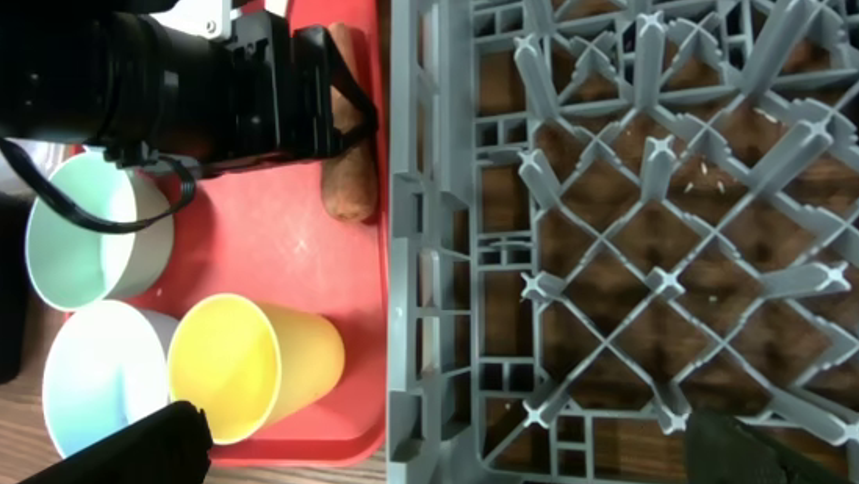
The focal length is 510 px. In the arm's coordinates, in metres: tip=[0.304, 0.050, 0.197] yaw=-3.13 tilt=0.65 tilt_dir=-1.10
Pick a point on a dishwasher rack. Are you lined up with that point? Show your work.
Dishwasher rack: at (651, 198)
Going straight down, the gripper lands at: (557, 356)
Error right in the picture ≈ 0.052 m
Error up in the picture ≈ 0.084 m
Picture right, in the arm's axes = (cos(yaw), sin(yaw)) = (cos(-3.13), sin(-3.13)) = (-1.000, -0.012)
Picture up, in the arm's axes = (-sin(yaw), cos(yaw)) = (0.012, -1.000)
Move = error right * picture right + error up * picture up = 0.052 * (-1.000, -0.012) + 0.084 * (0.012, -1.000) = (-0.051, -0.085) m
New position = tip + move = (0.304, 0.050) + (-0.051, -0.085) = (0.253, -0.035) m
Length of the move = sqrt((-0.051)^2 + (-0.085)^2) = 0.099 m
Lined up (within 0.02 m)? 0.099 >= 0.02, so no
